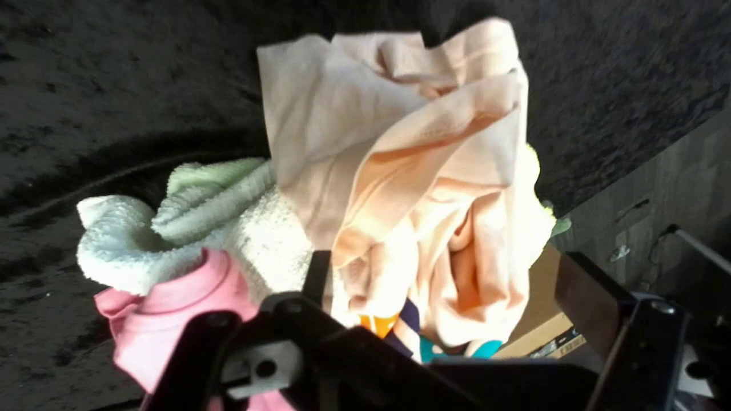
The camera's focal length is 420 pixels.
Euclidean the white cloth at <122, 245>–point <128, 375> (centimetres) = 21.5
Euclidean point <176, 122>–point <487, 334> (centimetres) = 21.9
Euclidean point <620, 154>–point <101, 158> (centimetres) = 45.1
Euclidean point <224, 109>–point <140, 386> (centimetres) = 29.7
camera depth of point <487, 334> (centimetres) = 23.0
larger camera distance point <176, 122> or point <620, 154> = point <620, 154>
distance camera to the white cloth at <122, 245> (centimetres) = 23.2
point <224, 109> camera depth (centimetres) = 25.7
